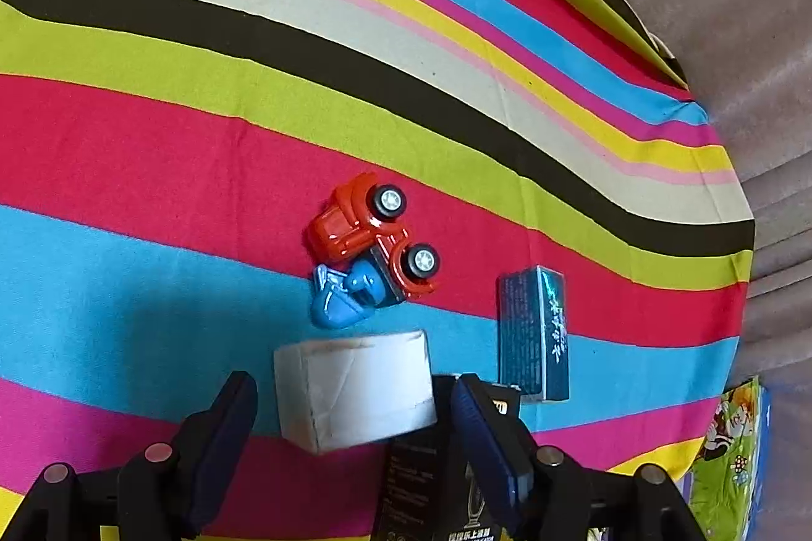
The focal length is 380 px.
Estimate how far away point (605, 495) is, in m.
0.061
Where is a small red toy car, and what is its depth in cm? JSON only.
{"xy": [364, 211], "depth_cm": 13.7}
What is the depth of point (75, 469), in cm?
9.5
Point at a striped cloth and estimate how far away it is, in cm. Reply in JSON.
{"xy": [130, 63], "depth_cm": 14.0}
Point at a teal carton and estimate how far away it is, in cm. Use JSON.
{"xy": [532, 297], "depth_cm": 17.7}
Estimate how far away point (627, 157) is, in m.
0.373
